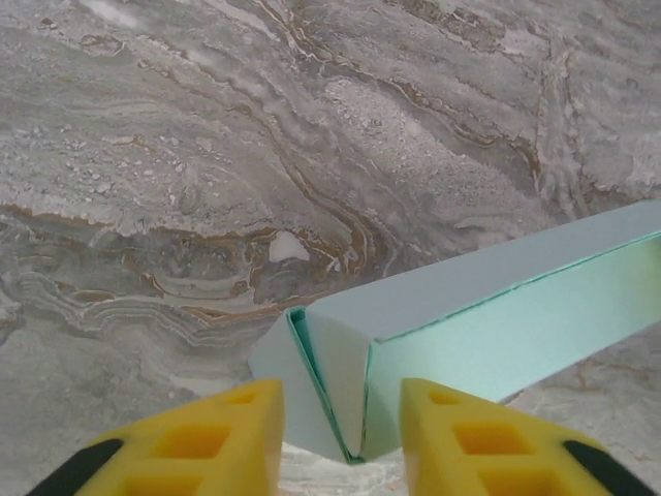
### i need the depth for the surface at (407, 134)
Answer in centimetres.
27.3cm.

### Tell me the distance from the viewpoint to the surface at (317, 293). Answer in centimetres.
21.3cm.

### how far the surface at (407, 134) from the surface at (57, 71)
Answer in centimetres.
20.8cm.

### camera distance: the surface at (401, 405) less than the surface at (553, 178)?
Yes.

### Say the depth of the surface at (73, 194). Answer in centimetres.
19.7cm.

